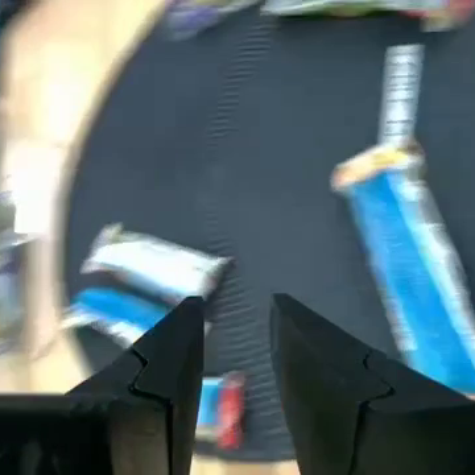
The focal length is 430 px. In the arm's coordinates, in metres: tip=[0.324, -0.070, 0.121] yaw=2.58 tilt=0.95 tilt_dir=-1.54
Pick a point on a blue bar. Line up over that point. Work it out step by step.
Blue bar: pixel (421, 279)
Spot straight below the gripper: (388, 362)
Error right in the picture: about 0.024 m
Error up in the picture: about 0.033 m
Picture right, in the arm's axes = (cos(yaw), sin(yaw)) = (cos(2.58), sin(2.58)) = (-0.846, 0.533)
Picture up, in the arm's axes = (-sin(yaw), cos(yaw)) = (-0.533, -0.846)
Move = error right * picture right + error up * picture up = 0.024 * (-0.846, 0.533) + 0.033 * (-0.533, -0.846) = (-0.038, -0.015) m
Target = tip + move = (0.324, -0.070) + (-0.038, -0.015) = (0.286, -0.085) m
Length of the move = sqrt((-0.038)^2 + (-0.015)^2) = 0.041 m
Already lined up (within 0.02 m)? 0.041 >= 0.02, so no
